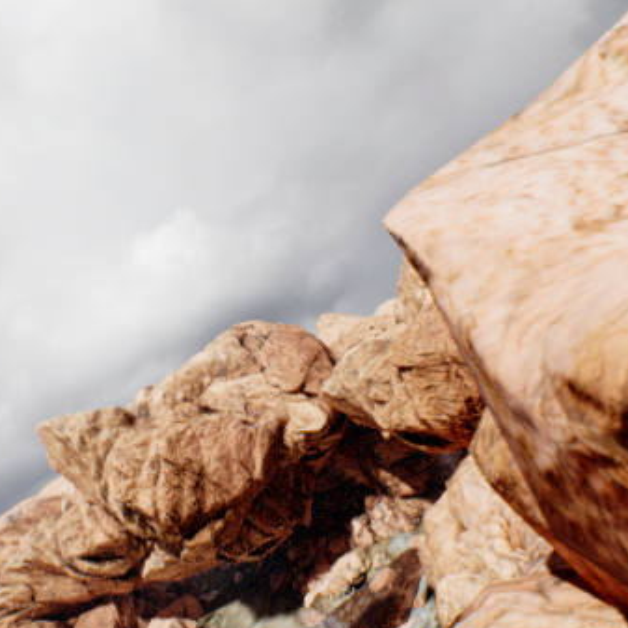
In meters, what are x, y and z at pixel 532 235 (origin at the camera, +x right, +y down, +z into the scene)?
(3.27, -1.24, 9.99)

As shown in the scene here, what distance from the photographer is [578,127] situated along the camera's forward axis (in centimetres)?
1347

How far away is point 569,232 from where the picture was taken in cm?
985

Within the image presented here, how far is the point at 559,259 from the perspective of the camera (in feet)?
30.4

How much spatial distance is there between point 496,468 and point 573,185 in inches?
485

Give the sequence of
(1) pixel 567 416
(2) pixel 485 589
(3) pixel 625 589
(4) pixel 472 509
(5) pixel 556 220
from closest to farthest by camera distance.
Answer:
(1) pixel 567 416, (5) pixel 556 220, (3) pixel 625 589, (2) pixel 485 589, (4) pixel 472 509

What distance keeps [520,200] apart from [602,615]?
1648 cm

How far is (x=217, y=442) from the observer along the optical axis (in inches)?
3100

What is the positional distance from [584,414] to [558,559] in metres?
23.6

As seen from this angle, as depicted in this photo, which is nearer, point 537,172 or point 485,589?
point 537,172

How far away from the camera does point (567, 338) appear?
26.1ft

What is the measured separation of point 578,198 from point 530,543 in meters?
58.1

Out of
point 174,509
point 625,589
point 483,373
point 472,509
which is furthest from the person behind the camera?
point 174,509

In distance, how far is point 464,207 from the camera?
11.5 metres

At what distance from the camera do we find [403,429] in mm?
70389

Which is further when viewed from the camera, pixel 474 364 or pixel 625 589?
pixel 625 589

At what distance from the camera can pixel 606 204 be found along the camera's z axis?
405 inches

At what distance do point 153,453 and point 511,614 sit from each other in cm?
6248

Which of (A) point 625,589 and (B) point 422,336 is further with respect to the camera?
(B) point 422,336

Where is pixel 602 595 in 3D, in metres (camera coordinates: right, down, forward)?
(9.09, 9.12, 21.72)

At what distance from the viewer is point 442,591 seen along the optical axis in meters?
57.4

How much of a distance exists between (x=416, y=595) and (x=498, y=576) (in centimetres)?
2221

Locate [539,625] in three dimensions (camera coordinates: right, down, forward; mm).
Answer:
(7147, 10234, 21678)
